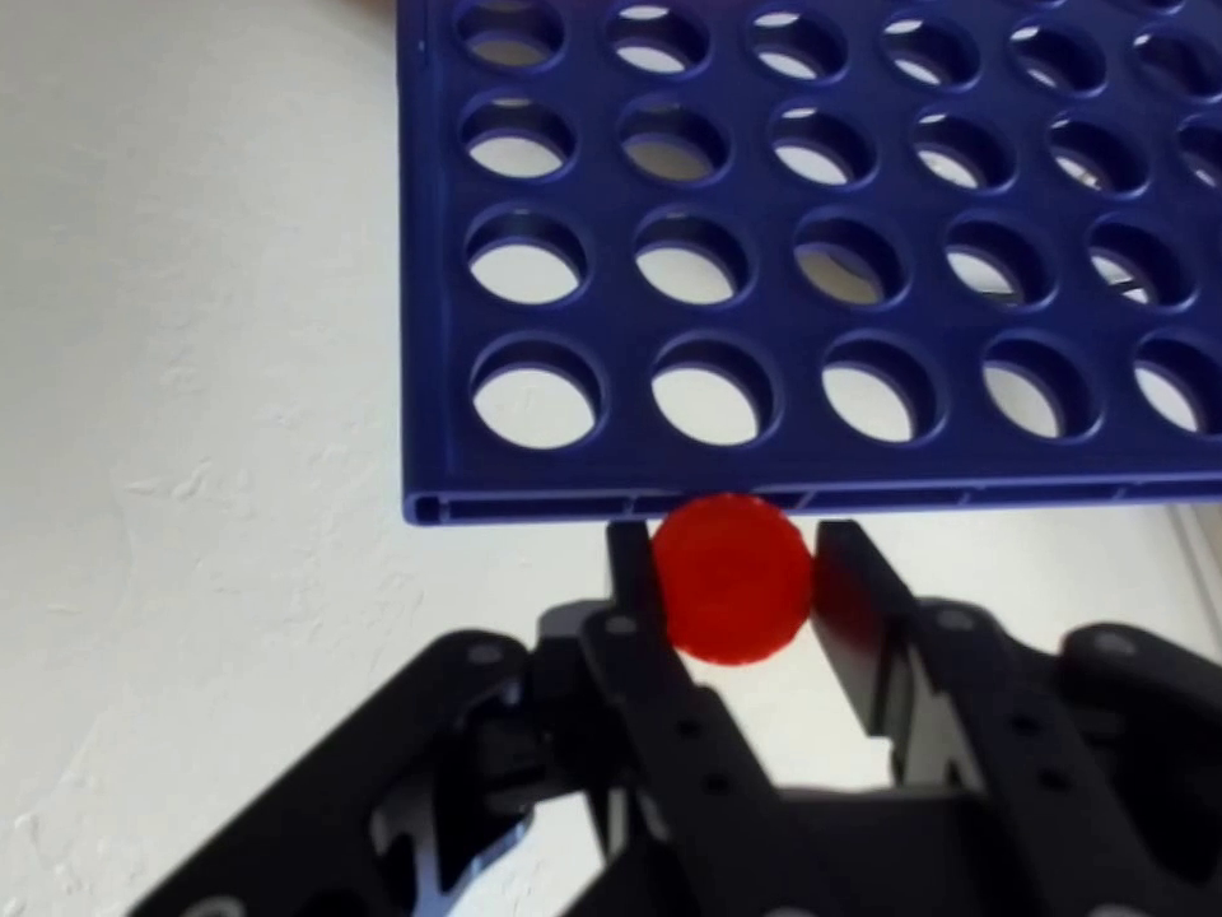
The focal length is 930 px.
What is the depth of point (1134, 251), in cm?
22.1
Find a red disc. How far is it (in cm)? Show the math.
Location: (732, 552)
Endpoints: (720, 494), (752, 662)
Size in pixels = sqrt((752 - 720)^2 + (662 - 494)^2) = 171 px
Physical size ≈ 2.9 cm
Depth = focal length * physical size / size in pixels = 930 * 2.9 / 171 = 15.8 cm
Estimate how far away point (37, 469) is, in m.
0.228
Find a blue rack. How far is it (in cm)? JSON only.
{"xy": [1105, 148], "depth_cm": 22.8}
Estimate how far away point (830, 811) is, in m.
0.092
